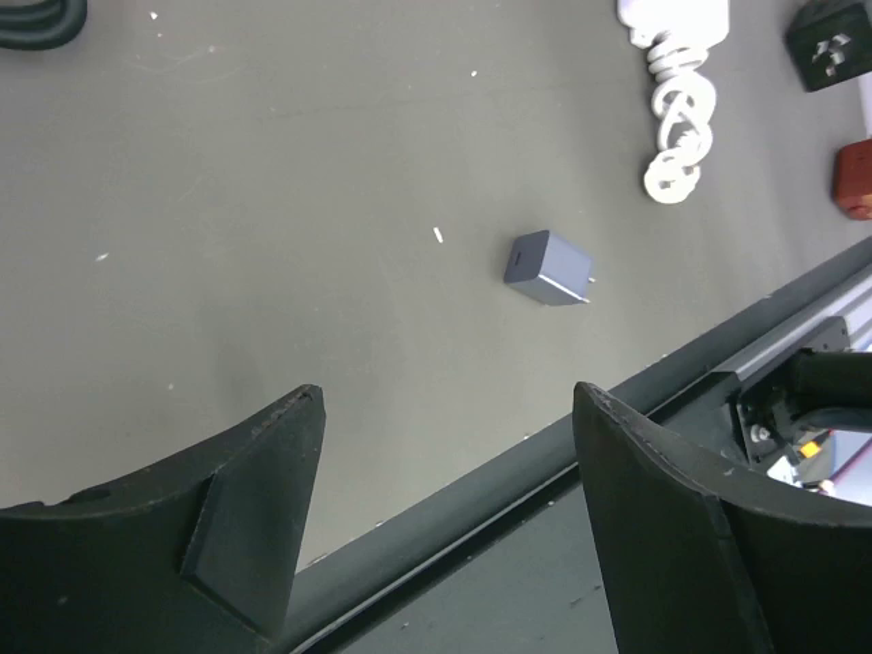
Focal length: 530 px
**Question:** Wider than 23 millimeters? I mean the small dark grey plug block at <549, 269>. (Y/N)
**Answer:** Y

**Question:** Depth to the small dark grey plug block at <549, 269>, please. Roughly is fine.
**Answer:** Approximately 27 centimeters

